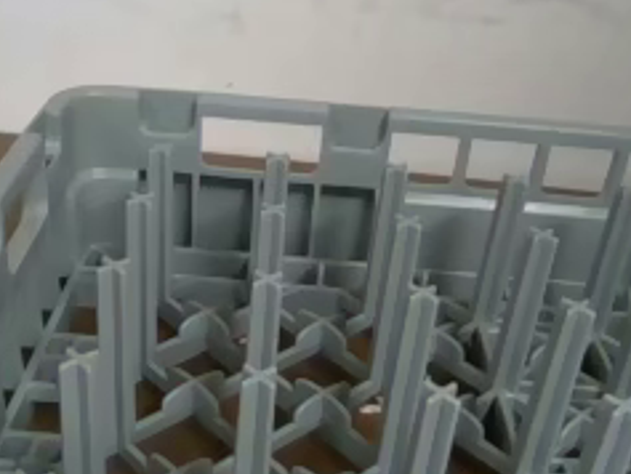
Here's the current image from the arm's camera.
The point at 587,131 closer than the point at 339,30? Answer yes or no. yes
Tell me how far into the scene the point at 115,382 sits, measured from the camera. 336 millimetres
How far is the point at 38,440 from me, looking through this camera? 321 millimetres
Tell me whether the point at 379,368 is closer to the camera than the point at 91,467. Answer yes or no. no
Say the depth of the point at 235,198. 445 millimetres
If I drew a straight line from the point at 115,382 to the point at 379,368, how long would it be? 118 millimetres
